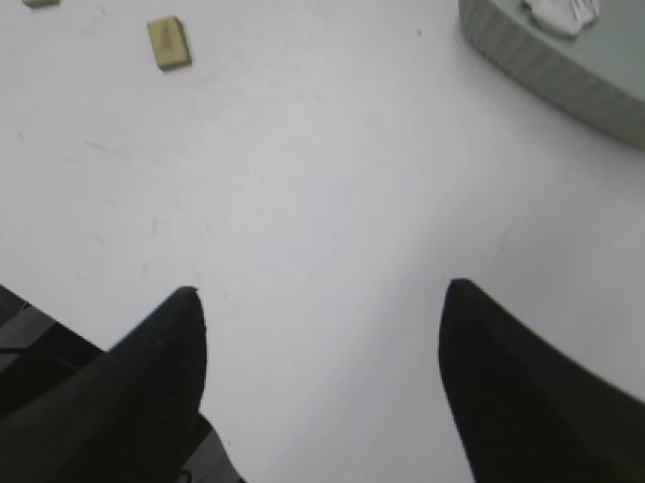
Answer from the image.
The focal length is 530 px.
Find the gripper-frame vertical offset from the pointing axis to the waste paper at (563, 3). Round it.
2 inches up
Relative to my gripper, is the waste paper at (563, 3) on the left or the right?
right
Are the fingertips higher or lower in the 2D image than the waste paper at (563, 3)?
lower
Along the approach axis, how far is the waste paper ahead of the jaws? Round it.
roughly 10 inches
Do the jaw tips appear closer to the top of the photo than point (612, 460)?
yes
